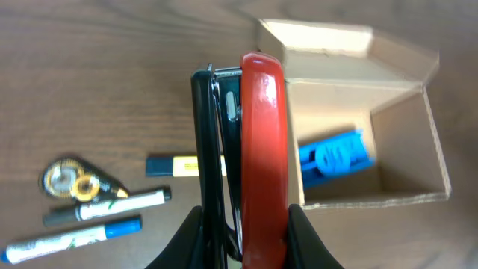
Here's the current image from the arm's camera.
Sweeping your eyes left to right across the picture, which one do you see second, the stapler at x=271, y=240 or the gold-geared tape dispenser? the stapler
Looking from the camera, on which side of the gold-geared tape dispenser would you find the stapler, right or left? right
